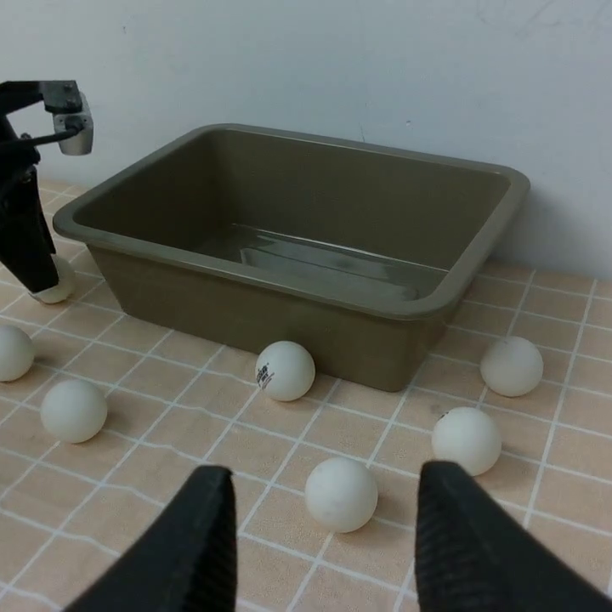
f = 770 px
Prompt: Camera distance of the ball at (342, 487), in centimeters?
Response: 41.3 centimeters

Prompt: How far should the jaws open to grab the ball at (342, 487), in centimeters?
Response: 3.9 centimeters

